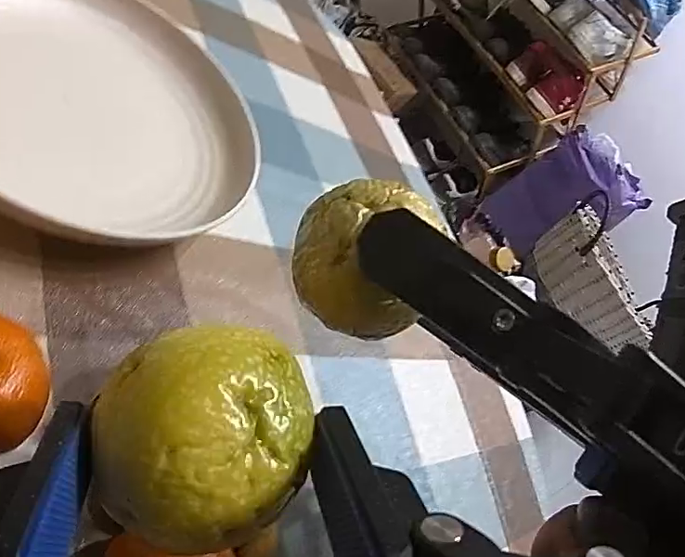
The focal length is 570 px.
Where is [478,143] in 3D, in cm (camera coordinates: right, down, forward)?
(47.3, -44.4, 186.3)

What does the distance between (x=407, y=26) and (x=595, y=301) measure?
1.383 m

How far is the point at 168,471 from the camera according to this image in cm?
10.5

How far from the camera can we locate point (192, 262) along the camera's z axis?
29.2 centimetres

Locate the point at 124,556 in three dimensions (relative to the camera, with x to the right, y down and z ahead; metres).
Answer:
(-0.066, 0.091, 0.160)

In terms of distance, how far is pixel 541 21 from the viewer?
5.529ft

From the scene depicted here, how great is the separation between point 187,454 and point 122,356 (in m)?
0.139

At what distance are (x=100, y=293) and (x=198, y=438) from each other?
154 mm

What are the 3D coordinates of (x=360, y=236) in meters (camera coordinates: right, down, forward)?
(0.006, -0.014, 0.195)

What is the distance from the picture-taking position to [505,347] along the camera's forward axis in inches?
6.96

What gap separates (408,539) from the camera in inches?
3.19

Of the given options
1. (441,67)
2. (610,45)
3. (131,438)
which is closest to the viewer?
(131,438)

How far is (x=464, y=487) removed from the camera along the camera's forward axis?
0.363 m

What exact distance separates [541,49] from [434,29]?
0.513 m

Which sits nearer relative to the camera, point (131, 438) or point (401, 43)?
point (131, 438)

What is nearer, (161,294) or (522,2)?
(161,294)

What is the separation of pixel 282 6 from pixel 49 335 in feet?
1.760

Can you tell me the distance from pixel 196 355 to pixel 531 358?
0.352ft

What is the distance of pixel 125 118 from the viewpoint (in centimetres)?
30.7

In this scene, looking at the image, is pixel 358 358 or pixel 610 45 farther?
pixel 610 45

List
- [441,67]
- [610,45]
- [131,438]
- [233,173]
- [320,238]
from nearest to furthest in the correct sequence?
[131,438] < [320,238] < [233,173] < [610,45] < [441,67]

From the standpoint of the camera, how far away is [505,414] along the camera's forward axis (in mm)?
455

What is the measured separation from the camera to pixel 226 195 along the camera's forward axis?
30.9 centimetres
